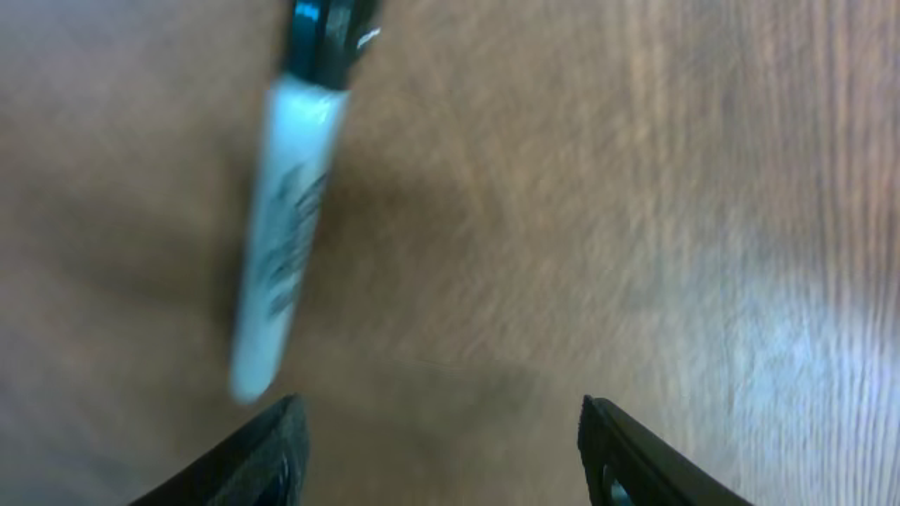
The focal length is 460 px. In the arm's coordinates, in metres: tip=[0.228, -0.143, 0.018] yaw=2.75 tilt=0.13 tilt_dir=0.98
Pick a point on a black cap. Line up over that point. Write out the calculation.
Black cap: pixel (322, 42)
Spot straight below the gripper: (448, 326)
Error right in the picture: about -0.023 m
Error up in the picture: about 0.068 m
Picture right, in the arm's axes = (cos(yaw), sin(yaw)) = (cos(2.75), sin(2.75)) = (-0.924, 0.382)
Picture up, in the arm's axes = (-sin(yaw), cos(yaw)) = (-0.382, -0.924)
Move = error right * picture right + error up * picture up = -0.023 * (-0.924, 0.382) + 0.068 * (-0.382, -0.924) = (-0.005, -0.072) m
Target = tip + move = (0.228, -0.143) + (-0.005, -0.072) = (0.223, -0.215) m
Length of the move = sqrt((-0.005)^2 + (-0.072)^2) = 0.072 m
Already lined up (within 0.02 m)? 0.072 >= 0.02, so no
